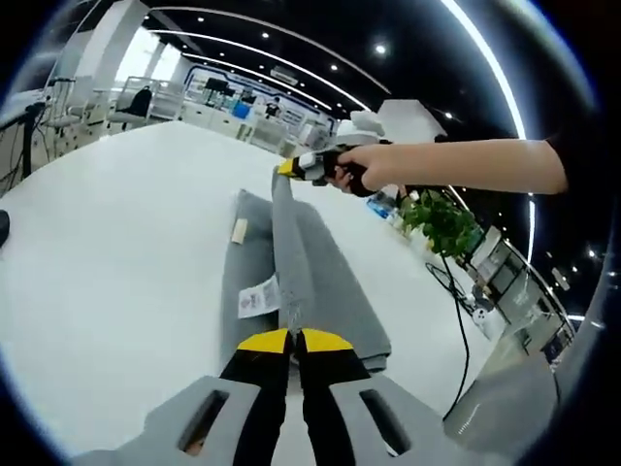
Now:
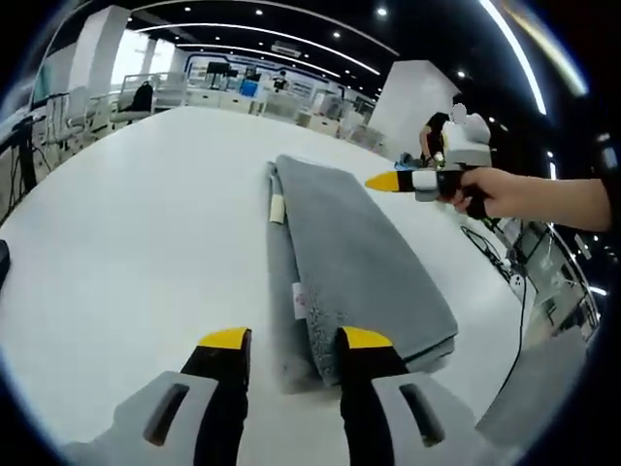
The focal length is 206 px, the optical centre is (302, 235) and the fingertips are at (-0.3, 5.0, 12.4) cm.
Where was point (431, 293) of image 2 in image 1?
[366, 315]
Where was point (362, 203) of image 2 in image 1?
[318, 233]
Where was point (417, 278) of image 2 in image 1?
[354, 301]
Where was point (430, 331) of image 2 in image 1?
[361, 346]
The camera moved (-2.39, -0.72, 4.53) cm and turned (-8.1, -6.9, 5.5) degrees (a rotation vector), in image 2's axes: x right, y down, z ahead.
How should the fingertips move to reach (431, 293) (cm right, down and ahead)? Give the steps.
Match in image 1: (366, 315)
Lens distortion: too large to triangulate
Depth by eye ≈ 17.3 cm
Right of the camera ≈ 13.1 cm
Down from the camera ≈ 5.9 cm
From the fingertips = (right, down, depth) - fingertips = (13.1, 5.9, 17.3) - (-0.3, 5.0, 12.4) = (13.4, 0.9, 4.9) cm
Would the fingertips close on that exact spot? no
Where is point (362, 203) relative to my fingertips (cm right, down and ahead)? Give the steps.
Match in image 1: (318, 233)
Lens distortion: too large to triangulate
Depth by eye ≈ 28.6 cm
Right of the camera ≈ 8.6 cm
Down from the camera ≈ -4.7 cm
From the fingertips = (right, down, depth) - fingertips = (8.6, -4.7, 28.6) - (-0.3, 5.0, 12.4) = (8.9, -9.7, 16.2) cm
Would the fingertips close on that exact spot? no
